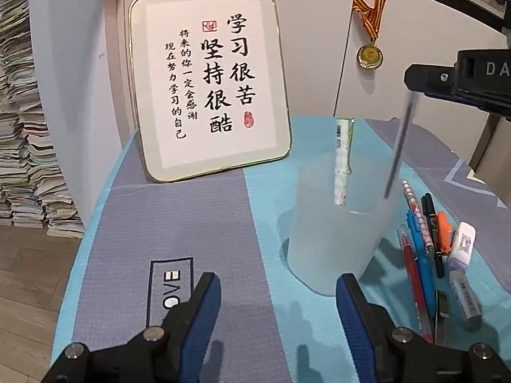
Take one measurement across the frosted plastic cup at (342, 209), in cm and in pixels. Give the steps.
Real size ≈ 11.4 cm
Endpoints: (314, 291), (361, 155)
Size in the image = √((361 − 314)² + (291 − 155)²) = 144 px
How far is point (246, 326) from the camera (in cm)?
19.7
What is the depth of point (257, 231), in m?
0.274
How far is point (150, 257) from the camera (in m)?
0.233
